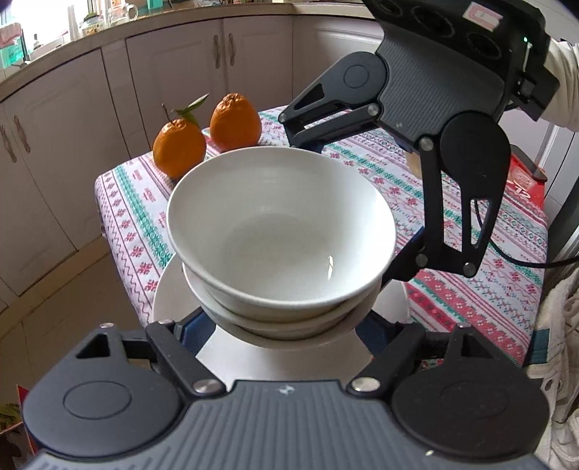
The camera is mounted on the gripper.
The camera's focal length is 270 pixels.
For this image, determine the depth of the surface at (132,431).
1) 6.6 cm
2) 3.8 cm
2
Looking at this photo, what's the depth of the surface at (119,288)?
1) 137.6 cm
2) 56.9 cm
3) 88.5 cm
3
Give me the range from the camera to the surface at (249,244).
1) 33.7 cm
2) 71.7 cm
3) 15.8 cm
3
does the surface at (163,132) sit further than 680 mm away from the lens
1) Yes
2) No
2
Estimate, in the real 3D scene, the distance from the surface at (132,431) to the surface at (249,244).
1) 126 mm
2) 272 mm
1
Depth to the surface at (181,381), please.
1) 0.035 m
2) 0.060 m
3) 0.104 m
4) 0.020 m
2
